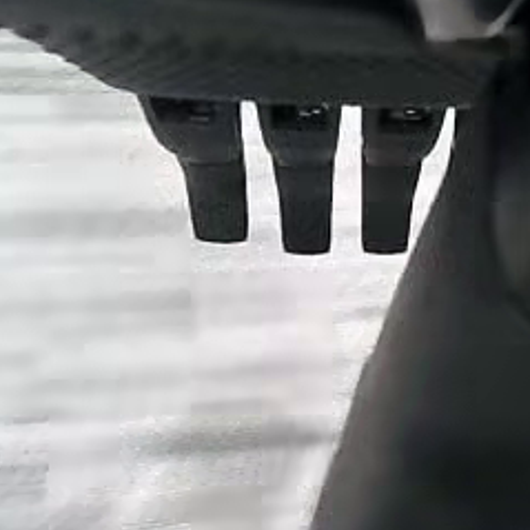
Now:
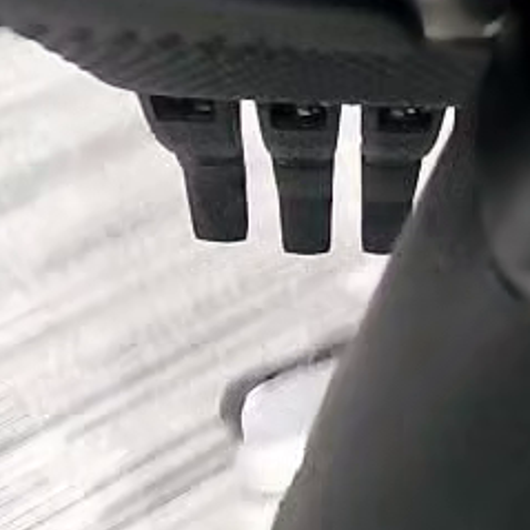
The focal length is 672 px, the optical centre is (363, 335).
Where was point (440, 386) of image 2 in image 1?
moved
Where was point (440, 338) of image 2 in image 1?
moved
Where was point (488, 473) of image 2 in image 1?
on the gripper
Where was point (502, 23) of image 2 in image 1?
on the gripper
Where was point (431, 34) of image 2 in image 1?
on the gripper
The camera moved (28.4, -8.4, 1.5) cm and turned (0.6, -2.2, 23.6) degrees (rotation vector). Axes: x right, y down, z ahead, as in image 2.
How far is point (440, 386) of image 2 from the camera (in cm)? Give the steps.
In image 1: it moved, so can't triangulate
Estimated depth ≈ 6.5 cm
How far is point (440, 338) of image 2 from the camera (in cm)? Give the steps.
In image 1: it moved, so can't triangulate
Estimated depth ≈ 6.3 cm
